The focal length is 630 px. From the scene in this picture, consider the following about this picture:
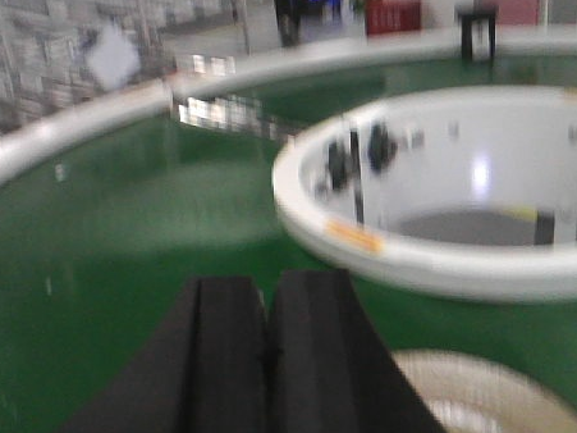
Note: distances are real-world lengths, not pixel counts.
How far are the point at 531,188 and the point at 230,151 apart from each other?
1.768ft

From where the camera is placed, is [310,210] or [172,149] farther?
[172,149]

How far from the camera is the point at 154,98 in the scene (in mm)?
1353

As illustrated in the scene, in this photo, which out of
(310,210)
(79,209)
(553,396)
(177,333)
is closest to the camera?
(177,333)

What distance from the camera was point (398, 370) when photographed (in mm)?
94

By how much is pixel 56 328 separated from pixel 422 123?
0.734 m

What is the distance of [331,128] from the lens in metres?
1.059

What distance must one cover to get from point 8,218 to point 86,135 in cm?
31.8

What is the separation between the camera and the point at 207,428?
0.086m

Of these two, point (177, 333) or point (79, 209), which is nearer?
point (177, 333)

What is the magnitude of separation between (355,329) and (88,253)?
763 millimetres

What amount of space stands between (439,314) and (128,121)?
2.797ft

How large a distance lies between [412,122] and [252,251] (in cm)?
48.7

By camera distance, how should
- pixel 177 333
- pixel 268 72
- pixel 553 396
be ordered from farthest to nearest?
pixel 268 72
pixel 553 396
pixel 177 333

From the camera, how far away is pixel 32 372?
61.4 cm

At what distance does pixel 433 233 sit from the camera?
44.58 inches

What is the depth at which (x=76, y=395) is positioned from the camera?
0.583 metres

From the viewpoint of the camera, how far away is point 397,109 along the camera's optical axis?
3.683ft

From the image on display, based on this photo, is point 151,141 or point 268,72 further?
point 268,72

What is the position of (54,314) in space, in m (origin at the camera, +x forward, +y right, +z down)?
(0.694, -0.255, 0.106)

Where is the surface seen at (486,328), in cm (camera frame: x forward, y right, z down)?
(62.3, 18.7, 10.5)

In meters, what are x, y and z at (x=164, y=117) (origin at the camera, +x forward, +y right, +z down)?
(1.309, -0.261, -0.207)

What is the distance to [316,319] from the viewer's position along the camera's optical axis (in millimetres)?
102
